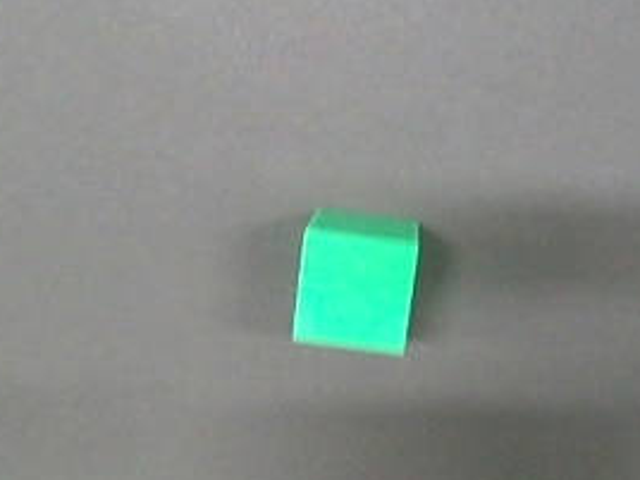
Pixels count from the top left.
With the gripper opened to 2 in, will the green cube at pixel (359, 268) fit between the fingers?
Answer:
yes
